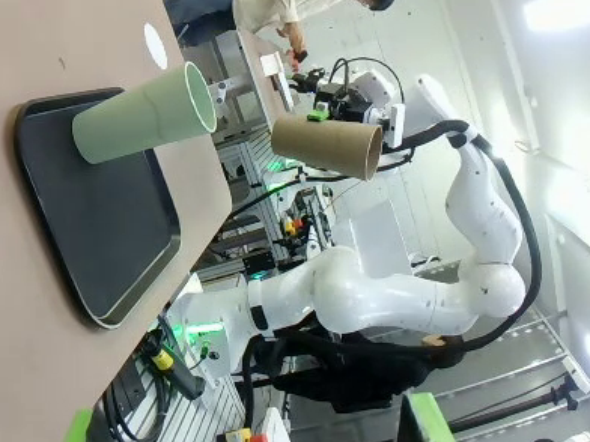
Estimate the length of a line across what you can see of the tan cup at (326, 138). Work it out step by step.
Physical span ≈ 7.2 cm
Endpoints: (323, 169), (328, 121)
Span in the image = √((328 - 323)² + (169 - 121)²) = 48 px
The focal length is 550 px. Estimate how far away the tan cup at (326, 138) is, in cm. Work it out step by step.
Distance = focal length × physical span / span in the image = 550 × 7.2 / 48 = 82.5 cm
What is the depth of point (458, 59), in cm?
476.2
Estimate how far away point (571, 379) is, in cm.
67.4
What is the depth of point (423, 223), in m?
4.883
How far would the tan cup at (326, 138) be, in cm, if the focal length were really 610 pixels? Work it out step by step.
Distance = focal length × physical span / span in the image = 610 × 7.2 / 48 = 91.5 cm
